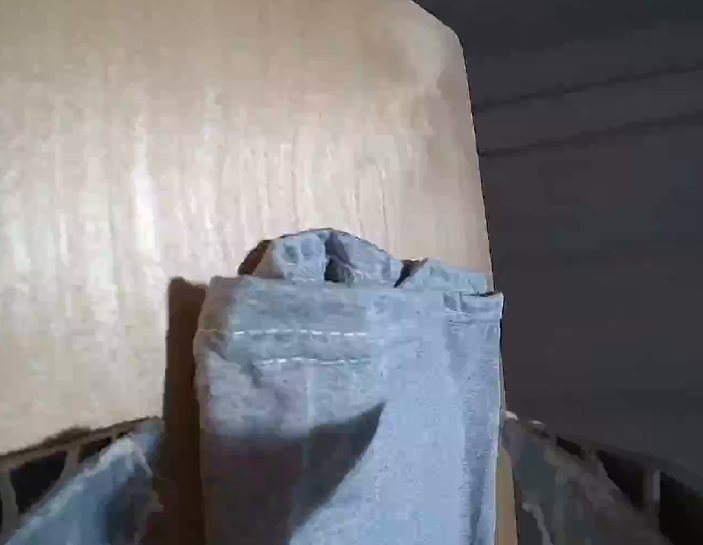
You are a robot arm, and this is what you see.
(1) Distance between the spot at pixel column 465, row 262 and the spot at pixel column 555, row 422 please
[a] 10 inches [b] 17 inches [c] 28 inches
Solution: c
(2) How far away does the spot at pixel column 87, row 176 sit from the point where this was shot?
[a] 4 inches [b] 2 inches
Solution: a
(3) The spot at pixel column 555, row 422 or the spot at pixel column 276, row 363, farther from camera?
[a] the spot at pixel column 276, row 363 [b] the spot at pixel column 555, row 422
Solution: b
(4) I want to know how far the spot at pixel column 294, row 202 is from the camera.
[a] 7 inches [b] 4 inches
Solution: a
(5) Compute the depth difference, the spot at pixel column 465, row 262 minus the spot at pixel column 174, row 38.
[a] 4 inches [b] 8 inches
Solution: b
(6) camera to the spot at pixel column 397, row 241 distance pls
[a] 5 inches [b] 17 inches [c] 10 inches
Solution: c
